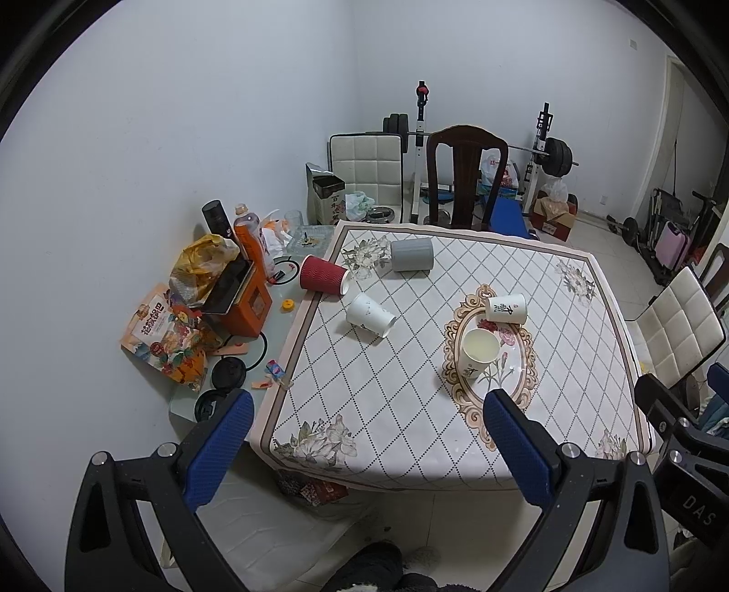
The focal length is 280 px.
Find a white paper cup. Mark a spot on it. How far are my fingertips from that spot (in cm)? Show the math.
Where the fingertips would meet: pixel (365, 381), depth ≈ 13.1 cm
White paper cup: pixel (365, 313), depth ≈ 57.5 cm
Forward = object depth - fingertip depth = 57.5 - 13.1 = 44.4 cm
Right of the fingertips ≈ -0.1 cm
Down from the fingertips ≈ -2.6 cm
Straight-line distance = √(forward² + right² + down²) = √(44.4² + (-0.1)² + (-2.6)²) = 44.5 cm
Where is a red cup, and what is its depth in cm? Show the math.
Location: (320, 276)
Edges: (300, 270), (350, 279)
Span in the image = √((350 - 300)² + (279 - 270)²) = 51 px
Actual span ≈ 12.1 cm
Depth = focal length · actual span / span in the image = 280 · 12.1 / 51 = 66.4 cm
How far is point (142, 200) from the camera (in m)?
0.409
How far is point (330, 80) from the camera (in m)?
1.196
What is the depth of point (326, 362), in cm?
57.4
